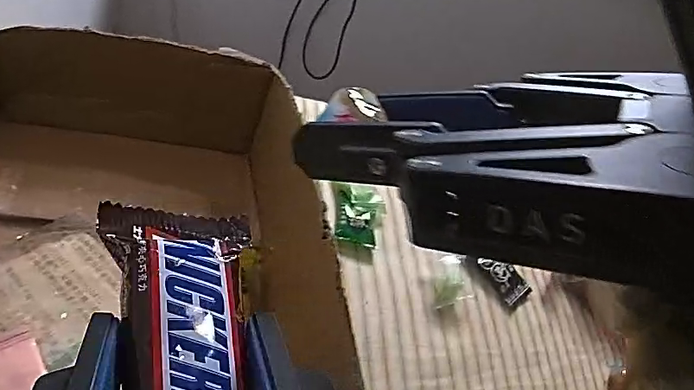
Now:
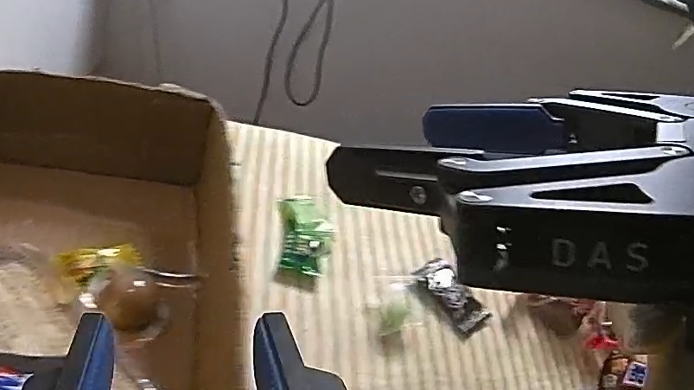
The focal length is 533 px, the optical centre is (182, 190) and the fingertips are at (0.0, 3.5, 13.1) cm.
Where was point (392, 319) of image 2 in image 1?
[446, 292]
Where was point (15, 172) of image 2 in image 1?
[58, 137]
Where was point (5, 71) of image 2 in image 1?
[53, 28]
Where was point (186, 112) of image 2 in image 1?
[244, 77]
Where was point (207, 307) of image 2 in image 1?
[274, 280]
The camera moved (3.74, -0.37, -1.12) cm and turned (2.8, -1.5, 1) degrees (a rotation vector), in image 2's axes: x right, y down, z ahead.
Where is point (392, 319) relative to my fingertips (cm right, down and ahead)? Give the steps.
In image 1: (446, 292)
Lens distortion: too large to triangulate
Estimated depth ≈ 26.3 cm
Right of the camera ≈ 11.2 cm
Down from the camera ≈ 6.8 cm
Offset = (right, down, depth) − fingertips = (11.2, 6.8, 26.3) − (0.0, 3.5, 13.1) = (11.2, 3.3, 13.2) cm
Between the fingers? no
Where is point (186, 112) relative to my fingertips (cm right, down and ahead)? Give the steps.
In image 1: (244, 77)
Lens distortion: small
With the camera's turn undone = (244, 77) rotated by (-2.8, 1.5, -1) degrees = (256, 102)
Shift in x = 256 − 186 = 70 px
Pixels from centre = 256 − 182 = 74 px
Depth = (focal length × move right − pixels from centre × move ahead) ÷ shift = (533 × 3.74 − 74 × (-1.12)) ÷ 70 = (1993.42 − (-82.88)) ÷ 70 = 2076.3 ÷ 70 = 29.7 cm
Right of the camera = (x − centre x) × depth ÷ focal length = (186 − 182) × 29.7 ÷ 533 = 0.2 cm
Down from the camera = (y − centre y) × depth ÷ focal length = (112 − 190) × 29.7 ÷ 533 = -4.3 cm
Offset = (right, down, depth) − fingertips = (0.2, -4.3, 29.7) − (0.0, 3.5, 13.1) = (0.2, -7.8, 16.6) cm
Between the fingers? no
